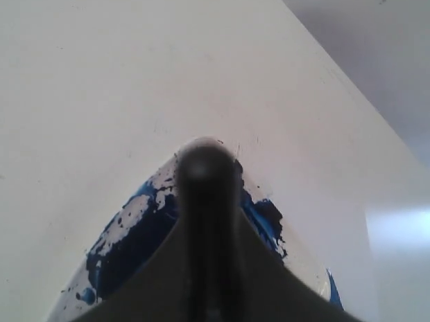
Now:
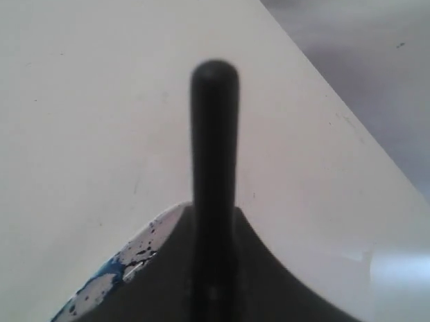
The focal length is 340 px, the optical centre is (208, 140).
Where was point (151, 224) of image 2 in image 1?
[175, 154]
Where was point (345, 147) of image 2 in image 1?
[336, 100]
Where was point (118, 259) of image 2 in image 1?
[151, 183]
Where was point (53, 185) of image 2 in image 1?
[89, 122]
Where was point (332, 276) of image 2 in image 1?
[331, 211]
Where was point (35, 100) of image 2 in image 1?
[65, 48]
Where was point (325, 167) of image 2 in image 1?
[320, 117]
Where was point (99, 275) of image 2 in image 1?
[138, 194]
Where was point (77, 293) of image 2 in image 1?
[123, 207]
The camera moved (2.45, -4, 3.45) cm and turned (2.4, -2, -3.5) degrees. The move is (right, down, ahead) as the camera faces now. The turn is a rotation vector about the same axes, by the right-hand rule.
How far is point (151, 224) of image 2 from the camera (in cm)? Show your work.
In image 1: (175, 154)
Lens distortion: small
With the camera's turn undone = (175, 154) rotated by (-2.4, 2, 3.5) degrees = (186, 167)
Shift in y = 167 - 224 = -57 px
Pixels from centre = 167 - 140 = 27 px
Depth = (focal length · move down - pixels from centre · move ahead) / shift = (340 · (-4) - 27 · 3.45) / (-57) = (-1360 - 93.15) / (-57) = -1453.15 / (-57) = 25.5 cm
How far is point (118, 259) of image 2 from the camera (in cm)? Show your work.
In image 1: (151, 183)
Lens distortion: small
With the camera's turn undone = (151, 183) rotated by (-2.4, 2, 3.5) degrees = (160, 194)
Shift in y = 194 - 259 = -65 px
Pixels from centre = 194 - 140 = 54 px
Depth = (focal length · move down - pixels from centre · move ahead) / shift = (340 · (-4) - 54 · 3.45) / (-65) = (-1360 - 186.3) / (-65) = -1546.3 / (-65) = 23.8 cm
